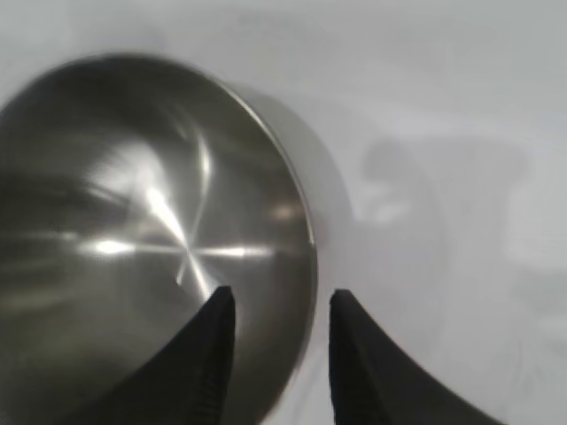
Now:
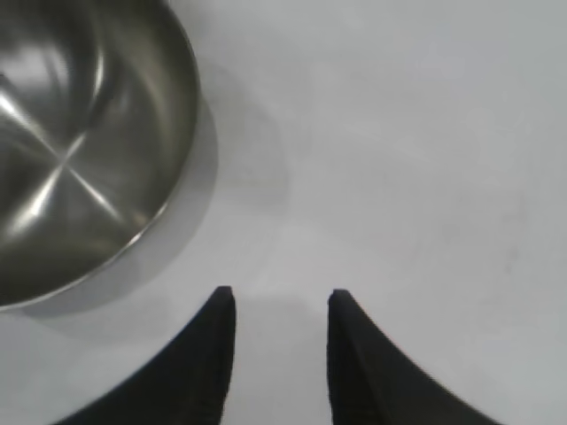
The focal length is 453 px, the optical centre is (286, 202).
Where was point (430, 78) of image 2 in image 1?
[390, 236]
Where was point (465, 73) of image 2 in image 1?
[439, 225]
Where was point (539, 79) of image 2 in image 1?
[551, 226]
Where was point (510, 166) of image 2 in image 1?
[493, 363]
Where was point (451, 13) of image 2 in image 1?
[424, 133]
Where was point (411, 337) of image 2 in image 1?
out of view
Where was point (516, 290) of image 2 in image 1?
out of view
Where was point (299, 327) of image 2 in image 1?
out of view
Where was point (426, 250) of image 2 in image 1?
out of view
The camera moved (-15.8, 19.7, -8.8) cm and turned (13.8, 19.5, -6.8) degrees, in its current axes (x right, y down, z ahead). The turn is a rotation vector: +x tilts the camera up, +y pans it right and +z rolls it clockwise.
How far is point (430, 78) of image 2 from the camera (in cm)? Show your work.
Match in image 1: (390, 236)
Lens distortion: small
Corrected for the turn = (390, 236) rotated by (-13.8, -19.5, 6.8) degrees = (223, 352)
Shift in y = 352 − 78 = 274 px
Pixels from centre = 352 − 202 = 150 px
Depth = (focal length × move down − pixels from centre × move ahead) / shift = (453 × 19.7 − 150 × (-8.8)) / 274 = (8924.1 − (-1320)) / 274 = 10244.1 / 274 = 37.4 cm
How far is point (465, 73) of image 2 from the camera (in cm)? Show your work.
Match in image 1: (439, 225)
Lens distortion: small
Corrected for the turn = (439, 225) rotated by (-13.8, -19.5, 6.8) degrees = (272, 344)
Shift in y = 344 − 73 = 271 px
Pixels from centre = 344 − 202 = 142 px
Depth = (focal length × move down − pixels from centre × move ahead) / shift = (453 × 19.7 − 142 × (-8.8)) / 271 = (8924.1 − (-1249.6)) / 271 = 10173.7 / 271 = 37.5 cm
